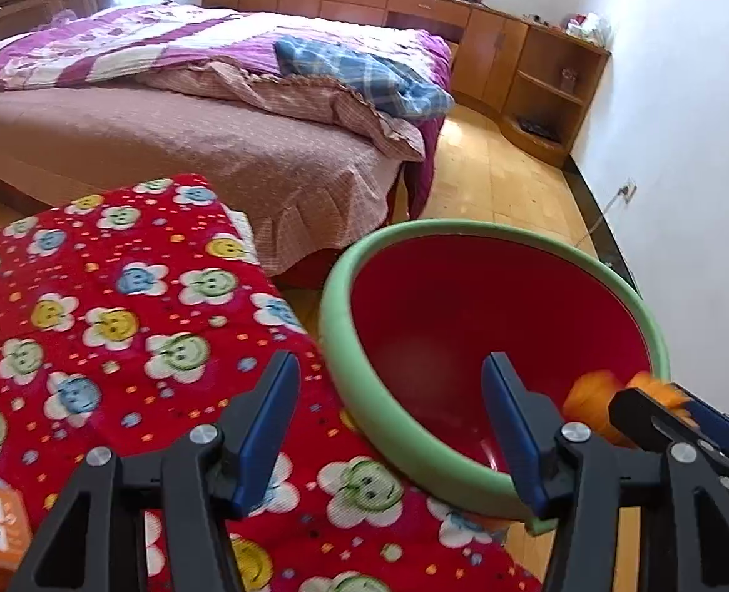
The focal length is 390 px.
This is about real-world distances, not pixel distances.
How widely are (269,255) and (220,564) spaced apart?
709mm

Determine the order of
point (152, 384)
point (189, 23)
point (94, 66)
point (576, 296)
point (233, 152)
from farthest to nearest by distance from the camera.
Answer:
1. point (189, 23)
2. point (94, 66)
3. point (233, 152)
4. point (576, 296)
5. point (152, 384)

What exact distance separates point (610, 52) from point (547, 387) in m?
2.139

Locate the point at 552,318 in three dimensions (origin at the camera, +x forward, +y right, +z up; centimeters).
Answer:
(33.1, 17.5, -2.4)

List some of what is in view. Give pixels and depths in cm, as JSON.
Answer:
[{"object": "red flower-print cloth", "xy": [150, 297], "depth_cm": 22.8}]

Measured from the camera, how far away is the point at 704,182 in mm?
786

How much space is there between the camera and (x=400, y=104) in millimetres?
644

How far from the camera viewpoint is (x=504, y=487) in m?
0.151

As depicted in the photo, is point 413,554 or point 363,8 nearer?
point 413,554

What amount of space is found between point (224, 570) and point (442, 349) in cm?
35.4

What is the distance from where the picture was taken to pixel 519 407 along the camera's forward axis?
87 mm

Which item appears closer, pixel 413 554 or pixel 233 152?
pixel 413 554

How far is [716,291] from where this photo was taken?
70.3 cm

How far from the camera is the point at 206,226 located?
28.8 cm

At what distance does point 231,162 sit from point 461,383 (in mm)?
539

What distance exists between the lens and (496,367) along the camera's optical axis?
0.347 feet

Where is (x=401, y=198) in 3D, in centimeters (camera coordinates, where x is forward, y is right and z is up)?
(96.1, 9.3, 25.0)

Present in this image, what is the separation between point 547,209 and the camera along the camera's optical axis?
5.330 ft
